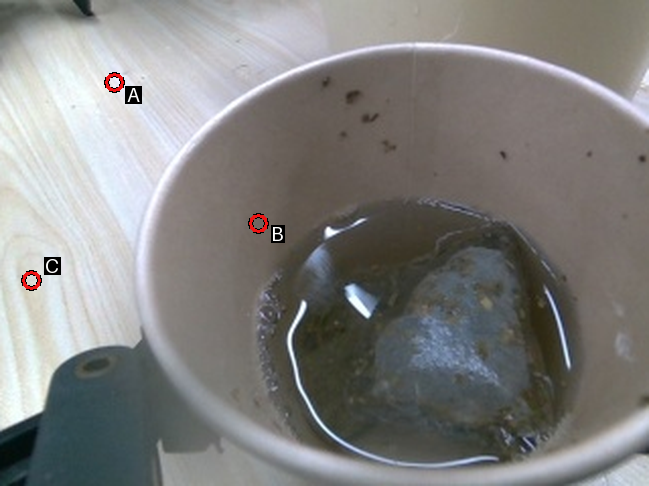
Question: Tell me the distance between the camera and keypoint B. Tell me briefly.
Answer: 9.7 cm, roughly.

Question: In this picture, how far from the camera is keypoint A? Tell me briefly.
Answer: 26.0 cm or so.

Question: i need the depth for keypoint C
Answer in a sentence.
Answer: That's 17.2 cm.

